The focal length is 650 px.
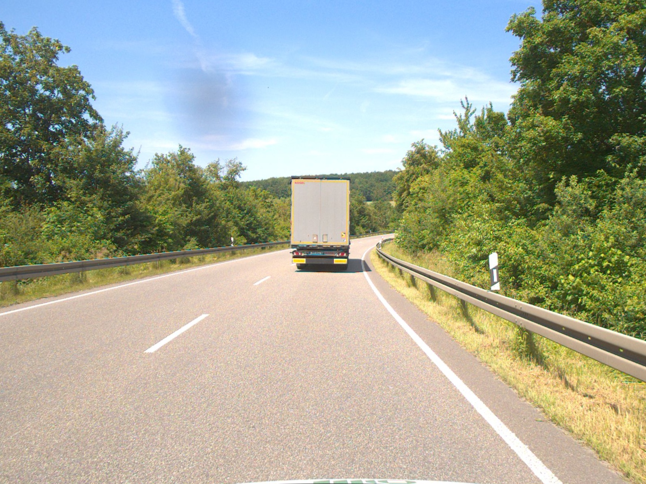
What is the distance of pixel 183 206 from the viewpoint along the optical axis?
42241mm

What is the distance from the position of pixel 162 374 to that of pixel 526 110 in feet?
46.7

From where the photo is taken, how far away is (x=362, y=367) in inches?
305

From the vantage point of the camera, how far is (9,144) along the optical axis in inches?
1191

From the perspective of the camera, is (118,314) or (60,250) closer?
(118,314)

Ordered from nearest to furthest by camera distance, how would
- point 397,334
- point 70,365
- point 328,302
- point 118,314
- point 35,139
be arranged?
point 70,365 → point 397,334 → point 118,314 → point 328,302 → point 35,139

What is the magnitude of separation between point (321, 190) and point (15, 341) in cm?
1853

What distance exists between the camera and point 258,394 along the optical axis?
6275 millimetres

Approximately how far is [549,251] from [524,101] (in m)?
8.56

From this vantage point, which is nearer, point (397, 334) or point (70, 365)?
point (70, 365)

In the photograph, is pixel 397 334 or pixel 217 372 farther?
pixel 397 334

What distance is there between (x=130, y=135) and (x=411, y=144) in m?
42.4

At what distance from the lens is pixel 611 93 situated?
15.7 meters

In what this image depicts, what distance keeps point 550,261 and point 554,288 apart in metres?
0.65

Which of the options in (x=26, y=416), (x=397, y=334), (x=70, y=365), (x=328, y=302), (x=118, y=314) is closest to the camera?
(x=26, y=416)

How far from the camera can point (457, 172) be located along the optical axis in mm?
36560

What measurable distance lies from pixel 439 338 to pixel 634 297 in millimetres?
4389

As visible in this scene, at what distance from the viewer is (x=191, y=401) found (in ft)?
20.2

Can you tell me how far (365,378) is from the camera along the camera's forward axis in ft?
23.4

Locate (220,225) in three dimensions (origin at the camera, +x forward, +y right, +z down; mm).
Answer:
(48957, -7669, -1206)

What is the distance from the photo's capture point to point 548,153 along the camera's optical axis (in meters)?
17.2

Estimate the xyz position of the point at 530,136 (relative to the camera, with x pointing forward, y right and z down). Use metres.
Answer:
(16.73, 5.34, -2.58)

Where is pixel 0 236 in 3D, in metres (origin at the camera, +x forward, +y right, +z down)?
(23.05, -11.33, -0.17)
